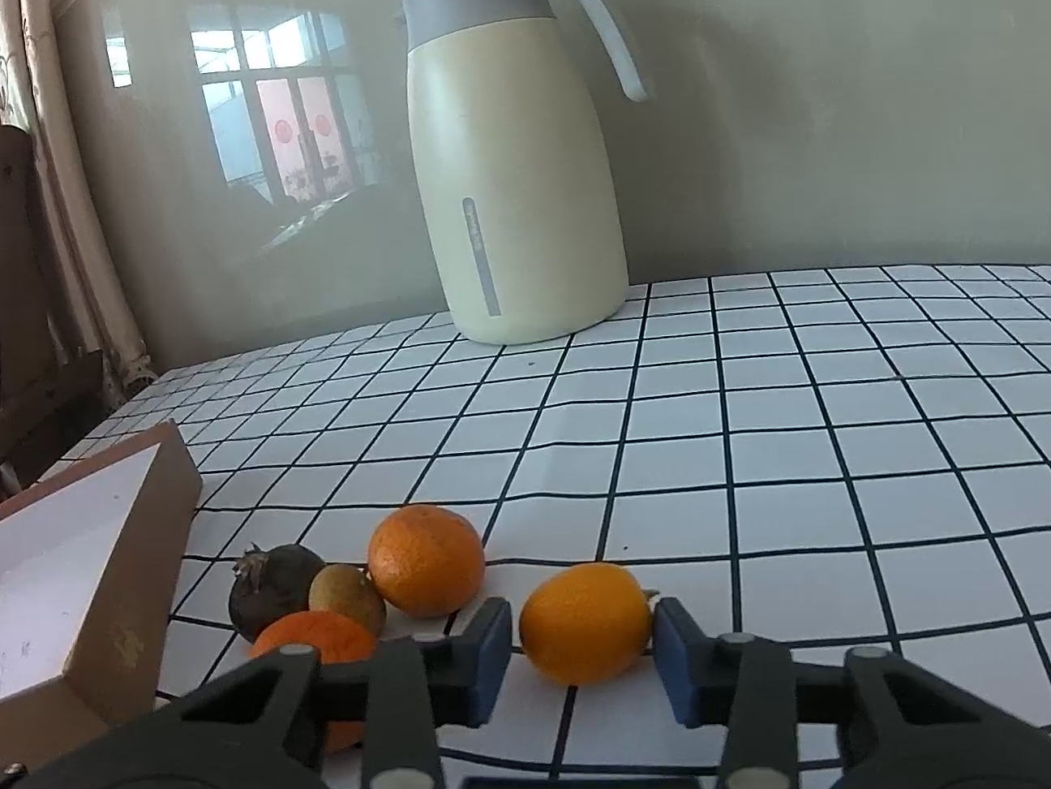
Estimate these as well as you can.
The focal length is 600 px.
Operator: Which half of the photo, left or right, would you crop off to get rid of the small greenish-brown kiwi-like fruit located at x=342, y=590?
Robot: left
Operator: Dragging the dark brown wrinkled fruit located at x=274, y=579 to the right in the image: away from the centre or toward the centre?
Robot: toward the centre
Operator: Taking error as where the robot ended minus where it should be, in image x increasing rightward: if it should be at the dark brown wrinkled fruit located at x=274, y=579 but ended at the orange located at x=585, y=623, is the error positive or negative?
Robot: positive
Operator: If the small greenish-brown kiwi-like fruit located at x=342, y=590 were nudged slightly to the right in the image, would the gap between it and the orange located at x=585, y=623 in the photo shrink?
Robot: yes
